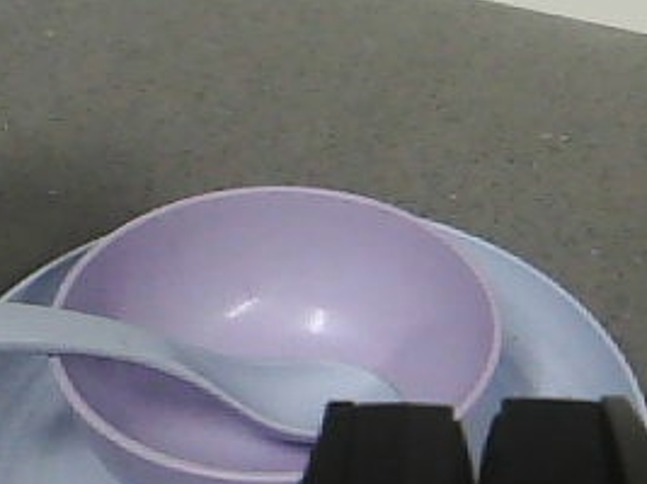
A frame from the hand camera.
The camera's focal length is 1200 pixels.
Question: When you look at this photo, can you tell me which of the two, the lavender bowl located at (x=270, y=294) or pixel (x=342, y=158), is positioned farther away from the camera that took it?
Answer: pixel (x=342, y=158)

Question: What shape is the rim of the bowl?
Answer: Round

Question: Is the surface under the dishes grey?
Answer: Yes, it is grey.

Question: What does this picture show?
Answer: A purple bowl with a pale blue spoon in it sits on a light blue plate on a grey speckled surface, with dark gripper fingers at the bottom edge.

